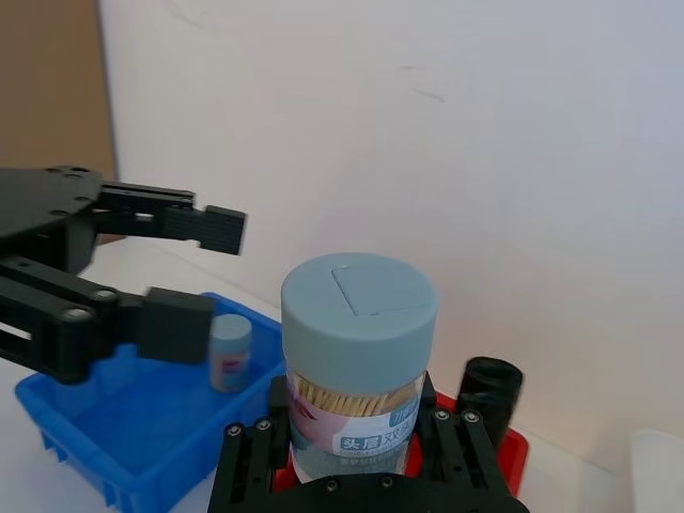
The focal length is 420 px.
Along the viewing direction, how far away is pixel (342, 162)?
Its depth is about 52.4 centimeters.
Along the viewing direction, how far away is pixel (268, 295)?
Its depth is about 67.7 centimeters.
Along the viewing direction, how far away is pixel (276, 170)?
Its depth is about 58.4 centimeters.
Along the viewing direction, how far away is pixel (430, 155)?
Its depth is about 46.0 centimeters.
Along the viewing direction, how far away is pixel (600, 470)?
Its depth is about 46.1 centimeters.
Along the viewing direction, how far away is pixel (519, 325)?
Its depth is about 46.6 centimeters.
